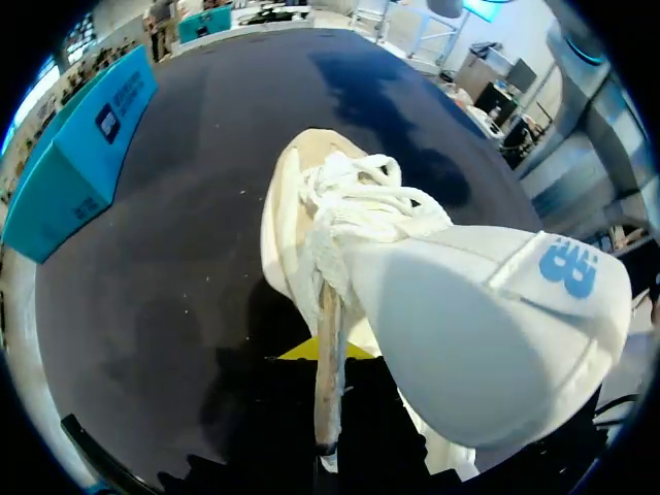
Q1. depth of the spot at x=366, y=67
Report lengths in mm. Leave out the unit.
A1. 335

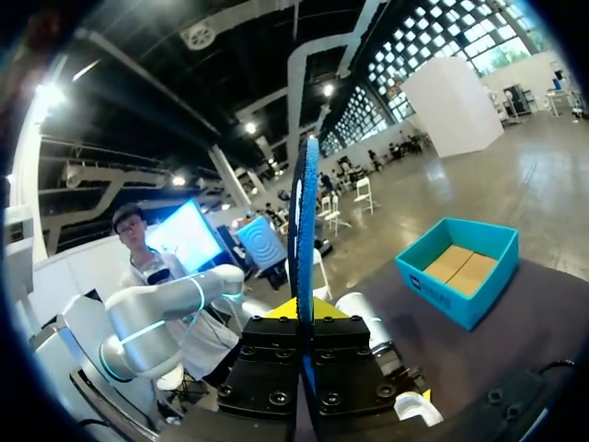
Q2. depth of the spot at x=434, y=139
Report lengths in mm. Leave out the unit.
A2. 4695

